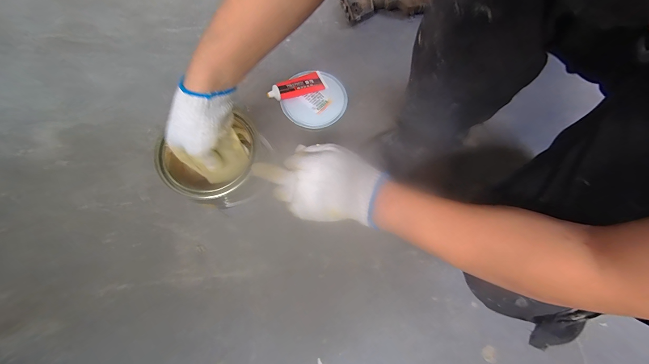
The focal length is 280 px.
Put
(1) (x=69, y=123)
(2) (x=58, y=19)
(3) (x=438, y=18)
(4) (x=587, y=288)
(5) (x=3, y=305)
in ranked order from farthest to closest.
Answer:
(2) (x=58, y=19)
(1) (x=69, y=123)
(5) (x=3, y=305)
(3) (x=438, y=18)
(4) (x=587, y=288)

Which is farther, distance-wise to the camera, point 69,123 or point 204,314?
point 69,123

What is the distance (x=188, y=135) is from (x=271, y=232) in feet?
0.880

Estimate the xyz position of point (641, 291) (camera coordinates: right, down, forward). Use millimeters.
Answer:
(229, 80, 202)

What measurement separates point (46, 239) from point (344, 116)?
0.634m

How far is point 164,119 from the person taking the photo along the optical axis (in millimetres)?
609

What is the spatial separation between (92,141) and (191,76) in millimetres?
431

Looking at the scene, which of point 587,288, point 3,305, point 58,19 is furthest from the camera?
point 58,19

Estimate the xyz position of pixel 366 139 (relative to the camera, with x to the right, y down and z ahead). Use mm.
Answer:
(88, -89, 587)

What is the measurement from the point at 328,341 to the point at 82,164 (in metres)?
0.600

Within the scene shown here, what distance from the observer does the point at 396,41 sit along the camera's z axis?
687 mm

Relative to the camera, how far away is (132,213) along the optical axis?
1.793 feet

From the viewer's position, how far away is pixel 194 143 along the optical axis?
0.342m

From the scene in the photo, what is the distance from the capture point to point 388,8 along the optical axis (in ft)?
2.390

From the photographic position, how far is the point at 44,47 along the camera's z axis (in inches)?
25.48

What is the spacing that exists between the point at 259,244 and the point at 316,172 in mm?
268

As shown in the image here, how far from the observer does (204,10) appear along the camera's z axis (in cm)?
68.2

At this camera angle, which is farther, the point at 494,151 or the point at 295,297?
the point at 494,151

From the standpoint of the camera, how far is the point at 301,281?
52.6cm

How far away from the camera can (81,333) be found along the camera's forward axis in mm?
478

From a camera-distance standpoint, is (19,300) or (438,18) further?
(19,300)

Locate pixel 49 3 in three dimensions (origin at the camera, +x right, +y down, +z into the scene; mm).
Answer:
(-676, -440, 686)

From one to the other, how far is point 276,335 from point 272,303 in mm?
54
